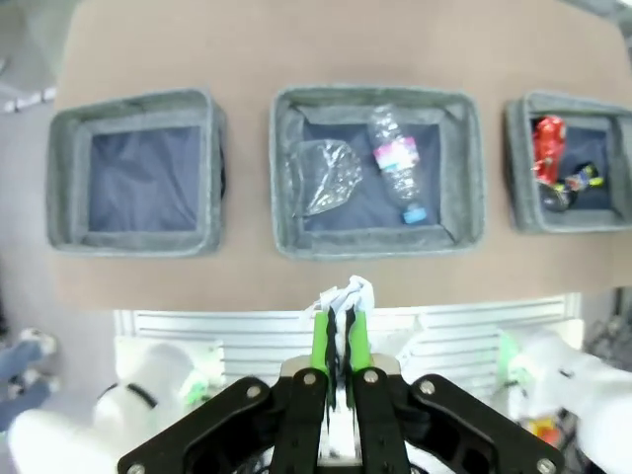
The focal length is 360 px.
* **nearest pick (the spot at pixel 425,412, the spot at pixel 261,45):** The spot at pixel 425,412
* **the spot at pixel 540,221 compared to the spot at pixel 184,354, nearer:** The spot at pixel 540,221
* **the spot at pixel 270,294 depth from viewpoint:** 531 mm
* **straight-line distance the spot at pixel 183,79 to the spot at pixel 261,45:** 137 mm
